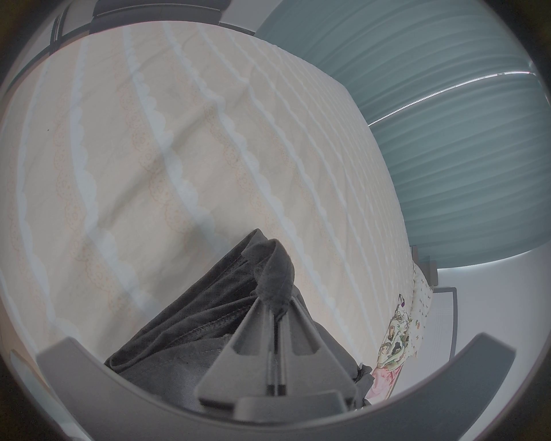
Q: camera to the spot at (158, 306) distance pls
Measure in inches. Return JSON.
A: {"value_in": 3.3}
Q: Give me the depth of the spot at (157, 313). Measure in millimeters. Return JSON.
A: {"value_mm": 82}
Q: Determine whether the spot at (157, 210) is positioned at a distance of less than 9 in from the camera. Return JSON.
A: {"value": true}
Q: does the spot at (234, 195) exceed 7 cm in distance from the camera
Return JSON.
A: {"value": true}
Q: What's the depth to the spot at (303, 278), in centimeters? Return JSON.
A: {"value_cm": 17.8}
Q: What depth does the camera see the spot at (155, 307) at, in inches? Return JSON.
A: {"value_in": 3.3}
